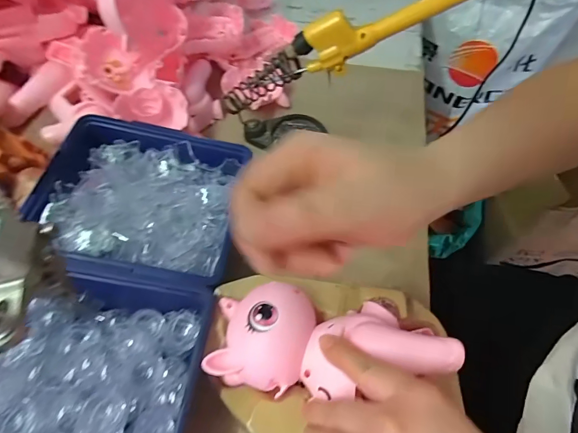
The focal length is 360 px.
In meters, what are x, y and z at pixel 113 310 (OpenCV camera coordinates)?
(-0.142, 0.076, 0.291)

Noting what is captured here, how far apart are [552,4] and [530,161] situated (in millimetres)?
513

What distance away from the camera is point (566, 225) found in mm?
701

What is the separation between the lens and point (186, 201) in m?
0.325

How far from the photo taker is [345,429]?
17.1cm

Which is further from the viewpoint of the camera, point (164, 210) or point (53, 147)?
point (53, 147)

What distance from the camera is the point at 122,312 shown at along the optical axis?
0.960ft

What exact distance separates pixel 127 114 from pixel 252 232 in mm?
280

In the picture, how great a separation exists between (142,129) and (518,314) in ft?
1.587

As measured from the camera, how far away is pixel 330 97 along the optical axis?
474 mm

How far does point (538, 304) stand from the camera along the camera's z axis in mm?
442

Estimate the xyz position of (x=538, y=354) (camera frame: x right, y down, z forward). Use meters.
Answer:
(0.299, 0.165, 0.433)

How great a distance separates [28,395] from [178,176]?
191 millimetres

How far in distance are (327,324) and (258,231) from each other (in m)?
0.125

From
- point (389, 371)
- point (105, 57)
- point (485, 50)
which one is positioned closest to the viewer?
point (389, 371)

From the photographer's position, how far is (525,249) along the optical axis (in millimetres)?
802

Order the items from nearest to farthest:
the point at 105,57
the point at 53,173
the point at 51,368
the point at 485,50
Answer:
the point at 51,368, the point at 53,173, the point at 105,57, the point at 485,50

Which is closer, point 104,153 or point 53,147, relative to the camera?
point 104,153

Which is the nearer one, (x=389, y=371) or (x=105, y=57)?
(x=389, y=371)

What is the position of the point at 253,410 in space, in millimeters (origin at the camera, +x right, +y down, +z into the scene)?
(-22, 124, 231)

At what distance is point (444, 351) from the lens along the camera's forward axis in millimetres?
209

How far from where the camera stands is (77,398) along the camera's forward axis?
230 mm

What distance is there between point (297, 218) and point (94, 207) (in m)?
0.224
